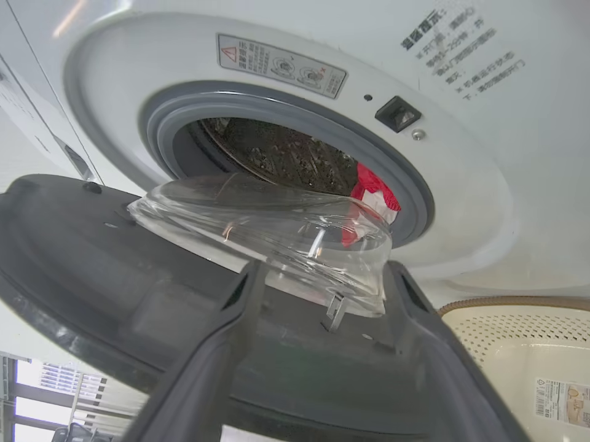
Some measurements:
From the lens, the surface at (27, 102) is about 32.5 cm away.
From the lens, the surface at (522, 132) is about 15.0 cm away.
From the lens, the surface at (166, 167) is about 37.4 cm away.
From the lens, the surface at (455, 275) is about 39.1 cm away.
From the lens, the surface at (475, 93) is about 13.8 cm away.
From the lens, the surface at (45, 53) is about 22.1 cm away.
